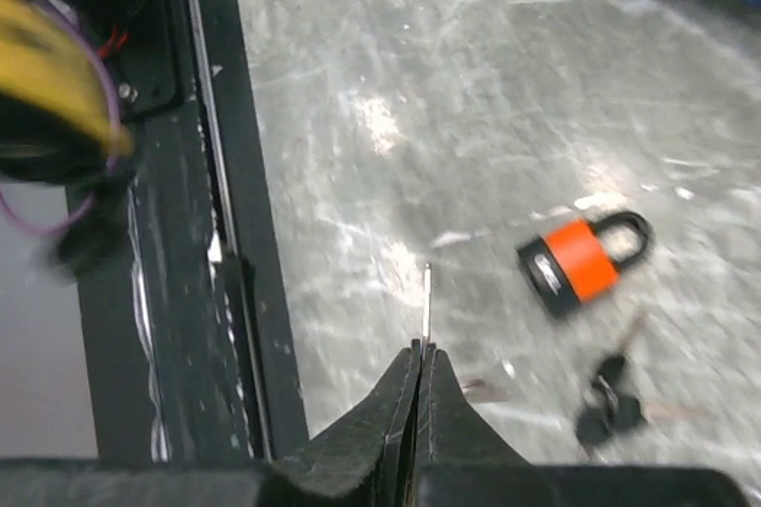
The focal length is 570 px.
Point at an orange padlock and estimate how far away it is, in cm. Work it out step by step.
Location: (567, 265)
Edge pixels: (533, 286), (644, 219)
Size in the image = √((644 − 533)² + (286 − 219)²) = 130 px
Actual size ≈ 7.5 cm
Depth = focal length × actual size / size in the image = 570 × 7.5 / 130 = 32.9 cm
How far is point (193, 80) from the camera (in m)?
0.411
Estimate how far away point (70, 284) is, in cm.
41.2
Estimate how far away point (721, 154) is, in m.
0.324
